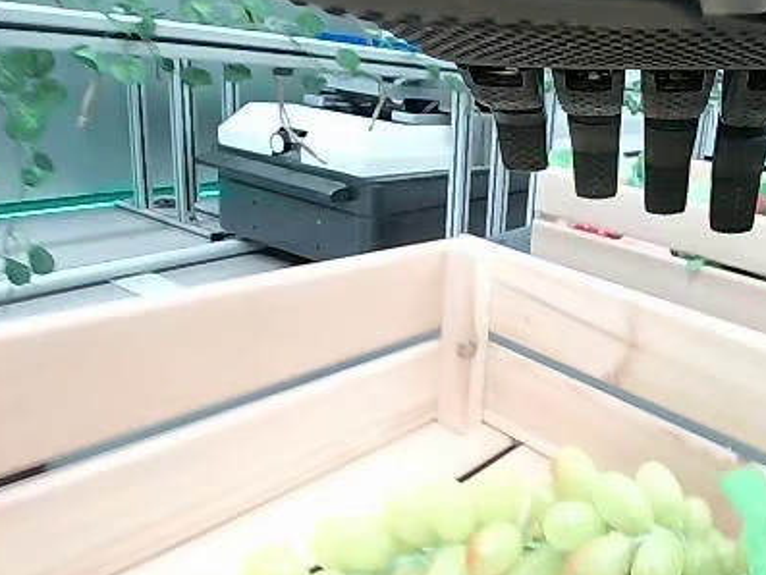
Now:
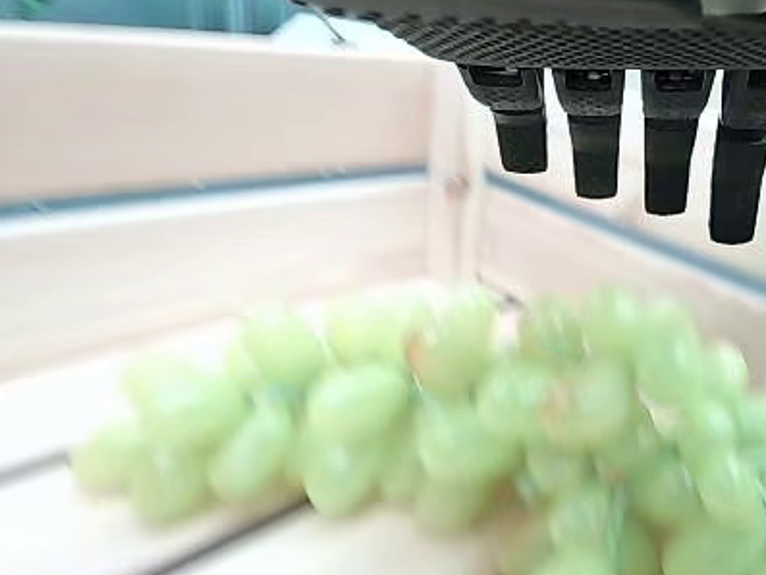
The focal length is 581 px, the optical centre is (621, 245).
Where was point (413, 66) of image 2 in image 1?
[427, 254]
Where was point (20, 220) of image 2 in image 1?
[127, 449]
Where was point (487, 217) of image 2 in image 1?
[491, 370]
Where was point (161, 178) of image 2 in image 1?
[234, 390]
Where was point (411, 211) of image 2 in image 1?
[425, 373]
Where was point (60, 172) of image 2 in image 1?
[159, 403]
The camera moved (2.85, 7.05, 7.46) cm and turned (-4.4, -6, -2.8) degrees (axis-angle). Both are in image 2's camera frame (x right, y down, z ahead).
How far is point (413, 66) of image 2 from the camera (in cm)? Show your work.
Match in image 1: (427, 254)
Lens distortion: small
With the camera's turn undone = (427, 254) rotated by (4.4, 6, 2.8) degrees = (493, 202)
Shift in y = 202 − 66 = 136 px
Pixels from centre = 202 − 245 = -43 px
Depth = (focal length × move down − pixels from centre × move ahead) / shift = (581 × 7.05 − (-43) × 7.46) / 136 = (4096.05 − (-320.78)) / 136 = 4416.83 / 136 = 32.5 cm
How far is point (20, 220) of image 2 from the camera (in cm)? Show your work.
Match in image 1: (127, 449)
Lens distortion: small
With the camera's turn undone = (127, 449) rotated by (4.4, 6, 2.8) degrees = (225, 366)
Shift in x = 225 − 20 = 205 px
Pixels from centre = 225 − 621 = -396 px
Depth = (focal length × move right − pixels from centre × move ahead) / shift = (581 × 2.85 − (-396) × 7.46) / 205 = (1655.85 − (-2954.16)) / 205 = 4610.01 / 205 = 22.5 cm
